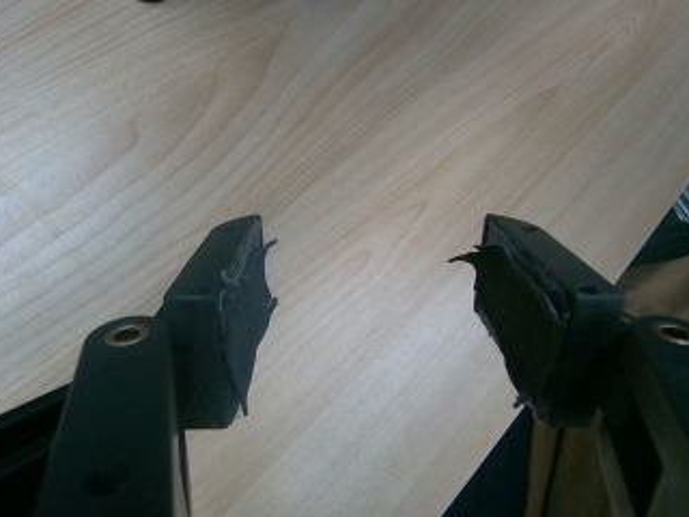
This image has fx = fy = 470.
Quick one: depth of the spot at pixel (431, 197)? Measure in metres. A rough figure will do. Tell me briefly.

Around 0.28 m.

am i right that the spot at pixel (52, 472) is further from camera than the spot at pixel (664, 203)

No

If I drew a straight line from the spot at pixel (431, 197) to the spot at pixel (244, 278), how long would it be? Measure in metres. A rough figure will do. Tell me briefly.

~0.20 m

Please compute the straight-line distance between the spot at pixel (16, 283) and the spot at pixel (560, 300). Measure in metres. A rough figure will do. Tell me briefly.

~0.22 m

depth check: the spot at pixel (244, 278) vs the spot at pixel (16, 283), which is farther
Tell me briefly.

The spot at pixel (16, 283) is further.

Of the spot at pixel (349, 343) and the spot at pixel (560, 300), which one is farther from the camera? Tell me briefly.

The spot at pixel (349, 343), it's more distant.

